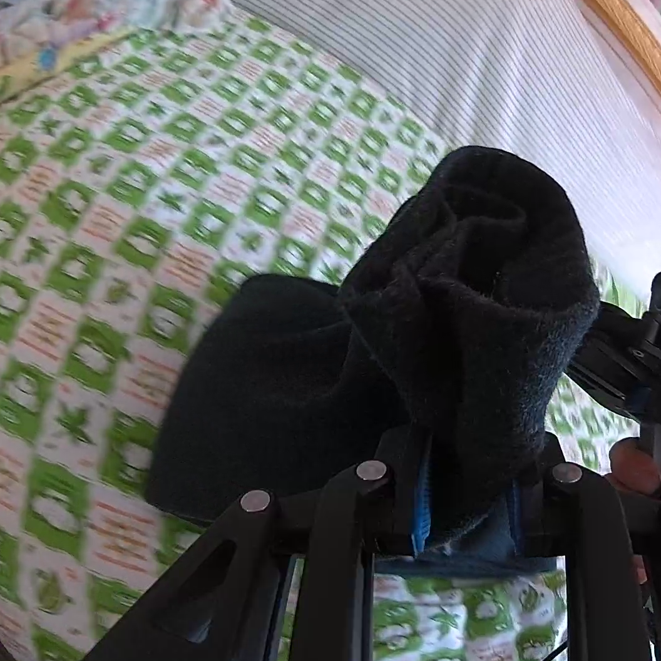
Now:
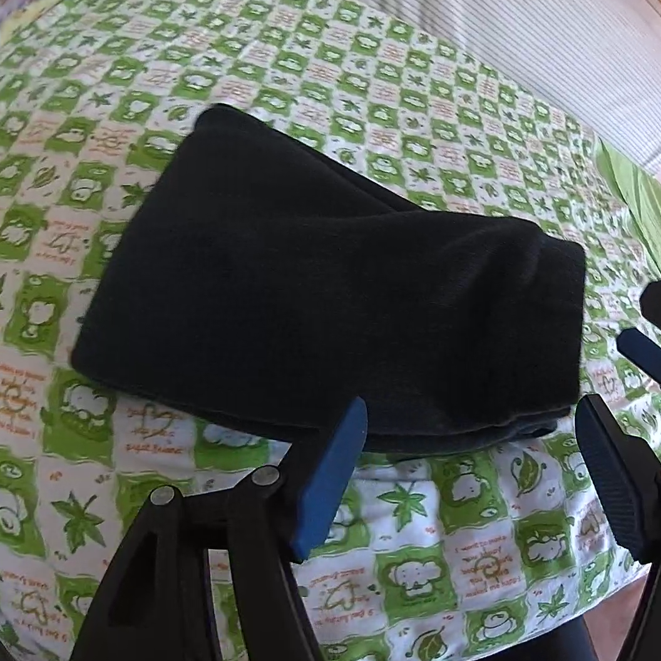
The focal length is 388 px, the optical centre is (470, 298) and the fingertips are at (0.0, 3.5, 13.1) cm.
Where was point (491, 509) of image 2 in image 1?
[502, 624]
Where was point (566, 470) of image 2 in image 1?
[557, 598]
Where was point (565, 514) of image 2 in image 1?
[553, 628]
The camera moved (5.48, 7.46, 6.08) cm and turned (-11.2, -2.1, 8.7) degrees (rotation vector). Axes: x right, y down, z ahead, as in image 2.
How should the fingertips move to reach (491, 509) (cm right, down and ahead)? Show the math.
Match in image 1: (502, 624)
Lens distortion: too large to triangulate
Estimated depth ≈ 19.5 cm
Right of the camera ≈ 1.2 cm
Down from the camera ≈ 11.9 cm
Offset = (right, down, depth) − fingertips = (1.2, 11.9, 19.5) − (0.0, 3.5, 13.1) = (1.2, 8.4, 6.4) cm
Between the fingers? no
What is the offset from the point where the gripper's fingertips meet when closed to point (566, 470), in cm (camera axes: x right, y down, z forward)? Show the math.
Match in image 1: (557, 598)
Lens distortion: too large to triangulate
Estimated depth ≈ 22.6 cm
Right of the camera ≈ 6.2 cm
Down from the camera ≈ 11.0 cm
Offset = (right, down, depth) − fingertips = (6.2, 11.0, 22.6) − (0.0, 3.5, 13.1) = (6.2, 7.5, 9.5) cm
Between the fingers? no
